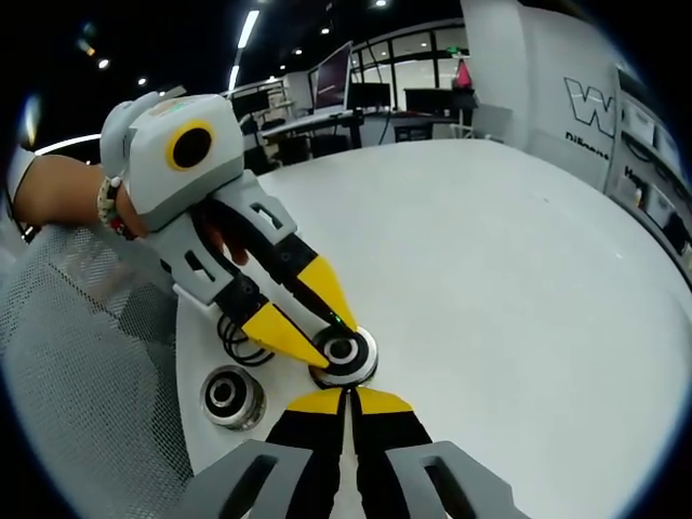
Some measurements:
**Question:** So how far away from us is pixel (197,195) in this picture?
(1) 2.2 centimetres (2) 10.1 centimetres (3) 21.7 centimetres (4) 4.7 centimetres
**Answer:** (2) 10.1 centimetres

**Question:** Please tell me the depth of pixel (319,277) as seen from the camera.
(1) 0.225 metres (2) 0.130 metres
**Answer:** (2) 0.130 metres

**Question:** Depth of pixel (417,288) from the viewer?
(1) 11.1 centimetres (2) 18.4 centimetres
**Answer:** (2) 18.4 centimetres

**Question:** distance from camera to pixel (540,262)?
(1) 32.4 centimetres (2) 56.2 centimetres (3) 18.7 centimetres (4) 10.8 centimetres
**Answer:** (3) 18.7 centimetres

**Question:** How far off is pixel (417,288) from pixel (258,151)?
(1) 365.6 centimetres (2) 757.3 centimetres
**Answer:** (1) 365.6 centimetres

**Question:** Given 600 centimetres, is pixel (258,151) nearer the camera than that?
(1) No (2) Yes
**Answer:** (2) Yes

